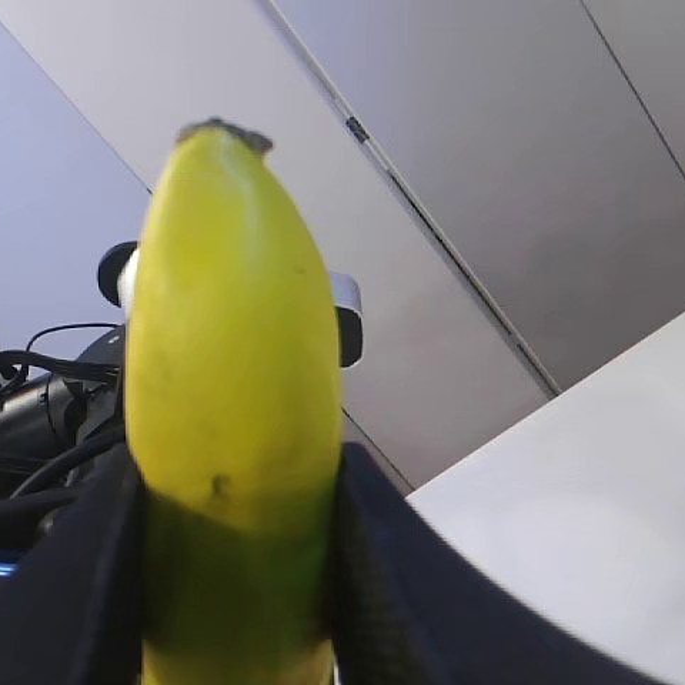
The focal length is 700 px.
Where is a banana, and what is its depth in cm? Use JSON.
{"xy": [233, 348], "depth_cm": 8.9}
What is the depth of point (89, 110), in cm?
107.8
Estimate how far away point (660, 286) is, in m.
1.299
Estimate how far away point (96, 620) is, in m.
0.069
